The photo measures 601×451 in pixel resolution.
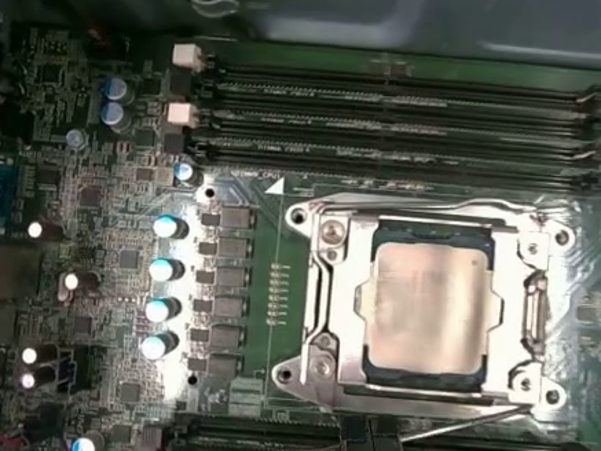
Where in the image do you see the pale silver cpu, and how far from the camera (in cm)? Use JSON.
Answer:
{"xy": [431, 315], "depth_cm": 18.2}

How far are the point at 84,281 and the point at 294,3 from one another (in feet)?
0.382

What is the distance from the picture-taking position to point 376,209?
0.624ft

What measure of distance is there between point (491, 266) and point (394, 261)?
0.034 m

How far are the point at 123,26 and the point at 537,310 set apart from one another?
0.177m

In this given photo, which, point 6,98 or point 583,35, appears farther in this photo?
point 6,98

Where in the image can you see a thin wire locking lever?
[442, 429]

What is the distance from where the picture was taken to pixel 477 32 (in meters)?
0.179

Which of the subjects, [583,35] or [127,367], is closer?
[583,35]

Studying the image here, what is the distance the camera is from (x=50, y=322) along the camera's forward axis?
196mm

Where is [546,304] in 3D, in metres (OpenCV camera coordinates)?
(0.085, 0.027, 0.182)

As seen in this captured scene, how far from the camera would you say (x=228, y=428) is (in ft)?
0.614

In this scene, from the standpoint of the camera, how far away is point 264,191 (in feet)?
0.640

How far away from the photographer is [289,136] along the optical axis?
194 millimetres

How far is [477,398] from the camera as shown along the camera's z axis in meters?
0.182

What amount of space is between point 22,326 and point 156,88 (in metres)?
0.096

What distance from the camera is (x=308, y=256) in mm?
193

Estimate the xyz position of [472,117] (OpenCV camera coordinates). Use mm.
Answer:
(61, -38, 191)

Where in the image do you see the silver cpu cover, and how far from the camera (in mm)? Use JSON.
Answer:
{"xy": [329, 307], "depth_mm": 187}

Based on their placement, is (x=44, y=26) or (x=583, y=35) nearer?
(x=583, y=35)
